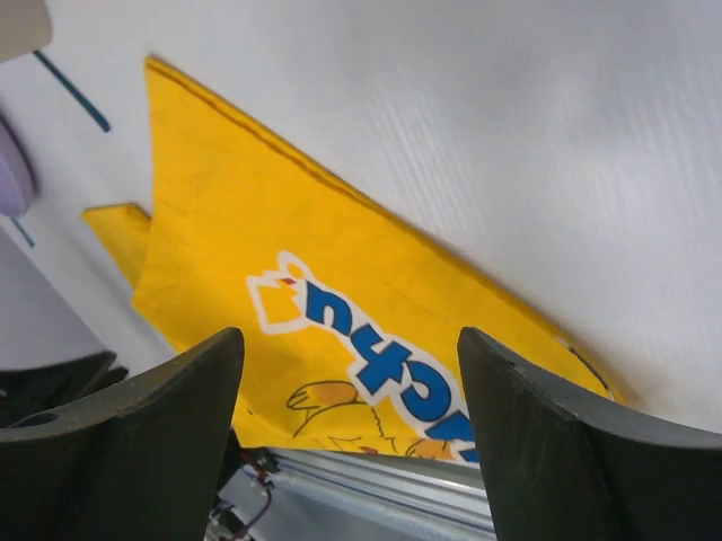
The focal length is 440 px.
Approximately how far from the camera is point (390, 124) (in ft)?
0.720

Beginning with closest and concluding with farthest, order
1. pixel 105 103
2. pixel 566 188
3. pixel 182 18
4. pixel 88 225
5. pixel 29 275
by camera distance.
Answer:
pixel 566 188 < pixel 182 18 < pixel 105 103 < pixel 88 225 < pixel 29 275

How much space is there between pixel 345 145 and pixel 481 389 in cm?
16.2

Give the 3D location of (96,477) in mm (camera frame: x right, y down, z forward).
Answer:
(-39, 30, 64)

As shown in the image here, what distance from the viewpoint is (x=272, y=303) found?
37.7 cm

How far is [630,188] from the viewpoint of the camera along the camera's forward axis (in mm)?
179

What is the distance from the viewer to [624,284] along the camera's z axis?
204 mm

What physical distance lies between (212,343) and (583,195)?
16.2cm

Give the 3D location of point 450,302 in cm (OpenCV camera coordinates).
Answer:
(5.4, 1.7, 26.7)

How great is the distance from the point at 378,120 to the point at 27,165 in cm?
47.4

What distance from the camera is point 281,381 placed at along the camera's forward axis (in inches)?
16.66

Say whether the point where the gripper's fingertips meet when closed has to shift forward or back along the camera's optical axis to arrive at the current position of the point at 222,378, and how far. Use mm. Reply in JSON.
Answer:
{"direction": "back", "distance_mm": 26}

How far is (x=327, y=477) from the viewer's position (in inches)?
22.23

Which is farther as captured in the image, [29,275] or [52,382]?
[29,275]

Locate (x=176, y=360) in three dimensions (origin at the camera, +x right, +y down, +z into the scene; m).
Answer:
(-0.046, 0.021, 0.110)

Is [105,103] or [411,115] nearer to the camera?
[411,115]

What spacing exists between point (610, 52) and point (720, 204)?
0.071 metres

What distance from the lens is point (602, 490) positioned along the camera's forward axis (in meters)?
0.063

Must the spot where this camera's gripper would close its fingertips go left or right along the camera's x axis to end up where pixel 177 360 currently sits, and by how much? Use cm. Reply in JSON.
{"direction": "left", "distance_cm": 4.2}

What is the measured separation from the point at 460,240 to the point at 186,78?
19.8 cm

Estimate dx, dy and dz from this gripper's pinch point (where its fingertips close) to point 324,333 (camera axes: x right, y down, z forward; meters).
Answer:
(-0.026, 0.027, 0.210)

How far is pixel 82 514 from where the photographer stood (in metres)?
0.063

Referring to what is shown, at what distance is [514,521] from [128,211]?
1.405 ft

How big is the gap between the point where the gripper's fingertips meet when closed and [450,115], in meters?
0.115

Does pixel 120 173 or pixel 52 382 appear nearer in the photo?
pixel 120 173

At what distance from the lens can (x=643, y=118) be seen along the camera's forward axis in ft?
0.533

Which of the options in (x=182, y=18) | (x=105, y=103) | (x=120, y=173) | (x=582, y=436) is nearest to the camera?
(x=582, y=436)
